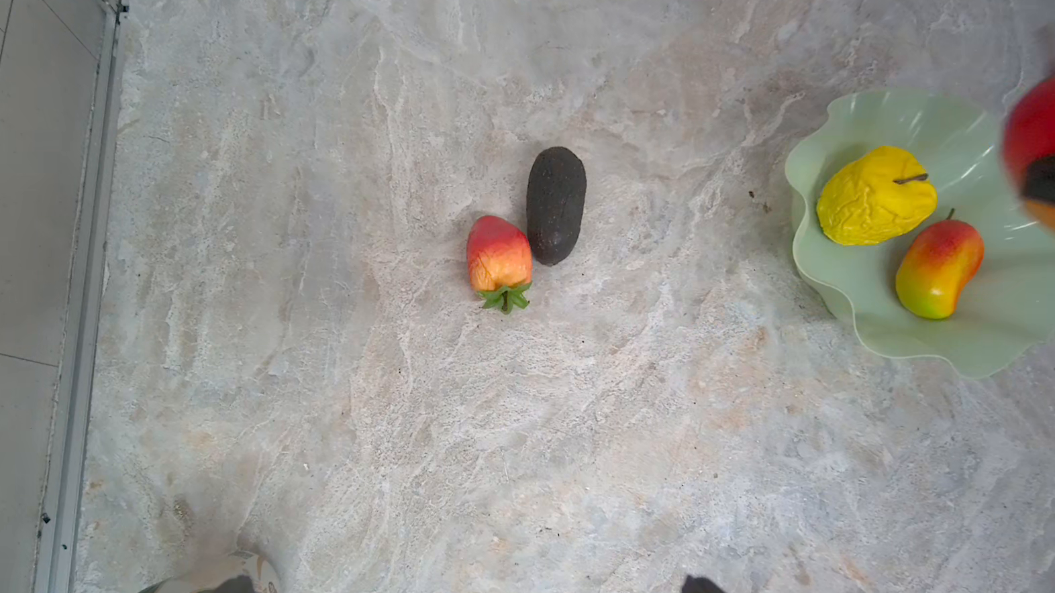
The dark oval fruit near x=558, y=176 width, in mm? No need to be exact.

47 mm

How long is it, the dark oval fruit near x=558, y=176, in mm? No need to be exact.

94 mm

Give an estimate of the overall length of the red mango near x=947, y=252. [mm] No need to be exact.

86 mm

